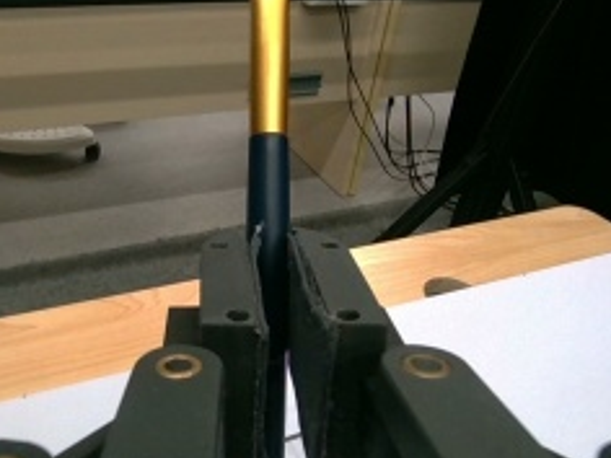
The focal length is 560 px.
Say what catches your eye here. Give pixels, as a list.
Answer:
- upright brush (267, 91)

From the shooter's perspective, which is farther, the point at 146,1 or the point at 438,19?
the point at 438,19

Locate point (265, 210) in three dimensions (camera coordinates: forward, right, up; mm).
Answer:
(91, -7, 3)

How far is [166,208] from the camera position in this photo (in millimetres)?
1569

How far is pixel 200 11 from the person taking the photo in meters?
1.257

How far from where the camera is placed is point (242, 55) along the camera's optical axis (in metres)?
1.371

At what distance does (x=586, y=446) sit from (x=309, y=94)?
1.282 meters

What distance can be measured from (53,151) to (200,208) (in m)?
0.491

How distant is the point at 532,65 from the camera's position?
1370mm

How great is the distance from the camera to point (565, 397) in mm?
393

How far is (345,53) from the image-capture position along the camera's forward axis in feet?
4.971

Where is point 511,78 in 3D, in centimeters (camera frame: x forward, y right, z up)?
(141.3, 47.0, 35.0)

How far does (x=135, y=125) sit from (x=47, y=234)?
719 millimetres

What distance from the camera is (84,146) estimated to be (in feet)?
5.481

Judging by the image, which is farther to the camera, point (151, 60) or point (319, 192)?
point (319, 192)

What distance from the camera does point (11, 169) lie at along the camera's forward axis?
161.3 cm

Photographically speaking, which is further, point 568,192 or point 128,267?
point 568,192

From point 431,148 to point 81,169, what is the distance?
1.182 meters
